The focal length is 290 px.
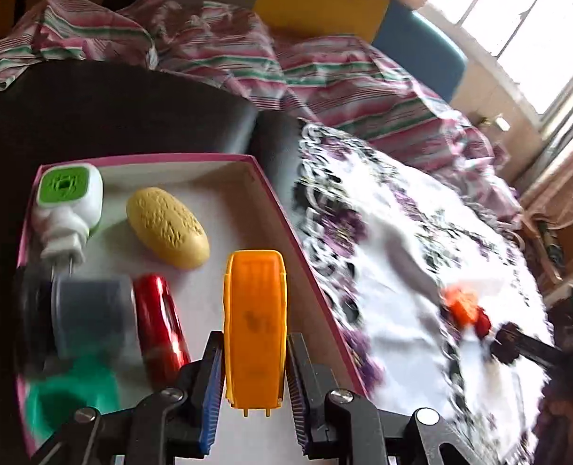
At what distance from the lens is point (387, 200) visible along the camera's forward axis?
1.305 ft

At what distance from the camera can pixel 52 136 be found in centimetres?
22.7

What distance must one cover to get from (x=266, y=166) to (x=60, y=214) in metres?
0.23

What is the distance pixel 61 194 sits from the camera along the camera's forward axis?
0.475 ft

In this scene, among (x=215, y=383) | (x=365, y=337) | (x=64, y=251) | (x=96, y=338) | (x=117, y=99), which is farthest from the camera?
(x=117, y=99)

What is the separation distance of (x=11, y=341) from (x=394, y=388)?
0.30m

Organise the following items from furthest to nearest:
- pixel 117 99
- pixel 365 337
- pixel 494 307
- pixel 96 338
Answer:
1. pixel 494 307
2. pixel 117 99
3. pixel 365 337
4. pixel 96 338

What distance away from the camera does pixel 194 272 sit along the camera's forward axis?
0.20 m

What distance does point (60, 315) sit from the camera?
0.10 meters

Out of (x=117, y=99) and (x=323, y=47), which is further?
(x=323, y=47)

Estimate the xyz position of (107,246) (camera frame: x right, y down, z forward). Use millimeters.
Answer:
(-127, 7, 178)

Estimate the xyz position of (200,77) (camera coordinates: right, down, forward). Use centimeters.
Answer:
(-14.6, -28.8, 45.7)

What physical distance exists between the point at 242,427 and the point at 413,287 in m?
0.24

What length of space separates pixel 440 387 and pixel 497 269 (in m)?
0.40

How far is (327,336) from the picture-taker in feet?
0.60

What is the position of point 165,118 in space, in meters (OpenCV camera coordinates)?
(-0.144, -0.145, 0.314)

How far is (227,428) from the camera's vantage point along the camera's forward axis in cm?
14.0

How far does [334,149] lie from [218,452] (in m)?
0.40

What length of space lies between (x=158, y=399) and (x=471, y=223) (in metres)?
0.64

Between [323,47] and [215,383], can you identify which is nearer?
[215,383]

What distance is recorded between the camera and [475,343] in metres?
0.31

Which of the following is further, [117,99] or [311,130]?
[311,130]

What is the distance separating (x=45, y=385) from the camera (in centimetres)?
7.2
